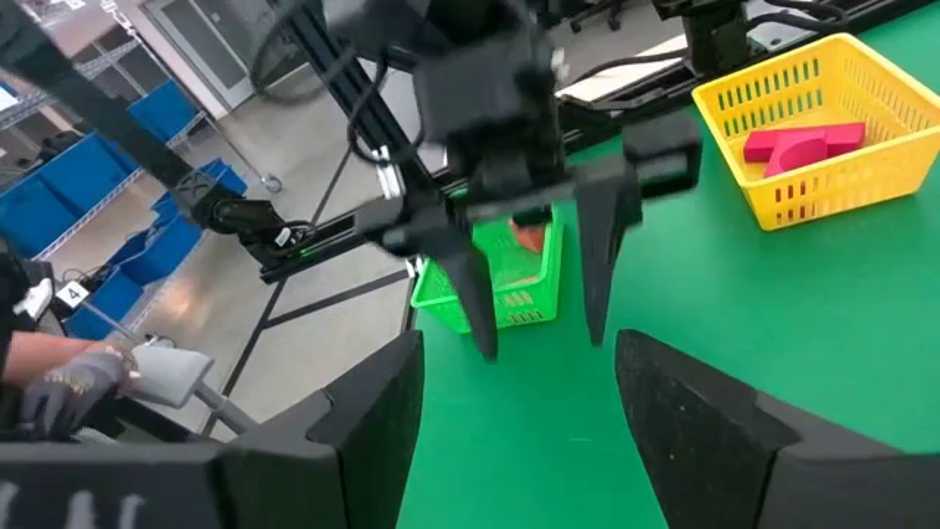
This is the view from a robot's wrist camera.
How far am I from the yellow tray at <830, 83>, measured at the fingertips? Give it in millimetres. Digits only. 415
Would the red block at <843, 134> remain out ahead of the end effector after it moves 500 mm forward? no
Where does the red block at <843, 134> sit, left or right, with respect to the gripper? right
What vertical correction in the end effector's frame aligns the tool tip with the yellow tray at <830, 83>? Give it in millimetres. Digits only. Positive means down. -62
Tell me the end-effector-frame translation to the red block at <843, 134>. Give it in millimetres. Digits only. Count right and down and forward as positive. [253, -27, 251]
